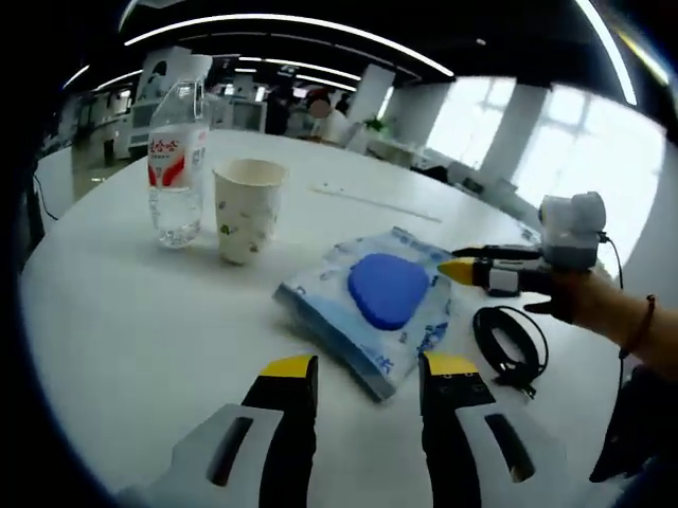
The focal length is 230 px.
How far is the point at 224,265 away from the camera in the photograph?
173 millimetres

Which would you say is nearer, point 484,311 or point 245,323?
point 245,323

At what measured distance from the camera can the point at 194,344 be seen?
10.9 cm

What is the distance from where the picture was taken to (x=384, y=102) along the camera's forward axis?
184.25 inches

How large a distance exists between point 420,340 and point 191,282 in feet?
0.64

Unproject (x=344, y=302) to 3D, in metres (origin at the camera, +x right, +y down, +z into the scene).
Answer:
(-0.014, 0.033, 0.180)

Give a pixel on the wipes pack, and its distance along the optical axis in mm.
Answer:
(376, 302), 186 mm

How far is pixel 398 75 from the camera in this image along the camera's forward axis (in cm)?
438.9

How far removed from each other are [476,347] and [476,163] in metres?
3.42

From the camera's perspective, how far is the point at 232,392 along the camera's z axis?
0.10 metres

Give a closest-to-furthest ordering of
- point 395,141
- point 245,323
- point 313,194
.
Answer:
point 245,323 → point 313,194 → point 395,141

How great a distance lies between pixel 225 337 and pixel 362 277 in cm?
12.8

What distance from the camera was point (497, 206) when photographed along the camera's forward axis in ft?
5.93

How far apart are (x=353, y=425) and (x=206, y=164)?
490 mm

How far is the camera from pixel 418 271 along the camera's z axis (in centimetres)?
25.1

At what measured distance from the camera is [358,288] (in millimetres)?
192

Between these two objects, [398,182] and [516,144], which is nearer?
[398,182]

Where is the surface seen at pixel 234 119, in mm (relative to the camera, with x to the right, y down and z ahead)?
(-1260, -1407, 1638)
